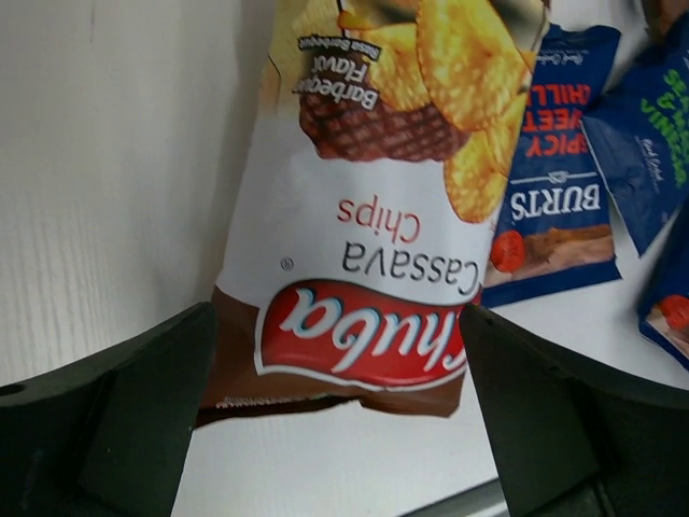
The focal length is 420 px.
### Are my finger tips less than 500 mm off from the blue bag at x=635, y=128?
Yes.

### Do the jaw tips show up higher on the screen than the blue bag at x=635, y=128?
No.

